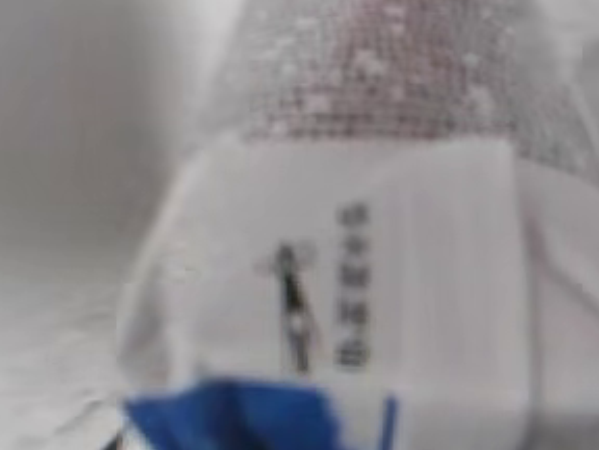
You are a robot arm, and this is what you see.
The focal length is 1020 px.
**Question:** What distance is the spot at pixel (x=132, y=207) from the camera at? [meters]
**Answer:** About 0.367 meters.

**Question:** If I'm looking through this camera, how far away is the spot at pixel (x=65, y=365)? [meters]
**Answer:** About 0.388 meters.

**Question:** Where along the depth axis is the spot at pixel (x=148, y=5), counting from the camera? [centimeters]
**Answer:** About 34.7 centimeters.

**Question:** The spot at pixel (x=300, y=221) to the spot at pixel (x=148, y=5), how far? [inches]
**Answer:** About 11.3 inches.

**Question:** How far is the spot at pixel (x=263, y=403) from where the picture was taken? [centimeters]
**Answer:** About 6.7 centimeters.

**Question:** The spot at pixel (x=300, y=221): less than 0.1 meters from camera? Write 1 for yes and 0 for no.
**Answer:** 1

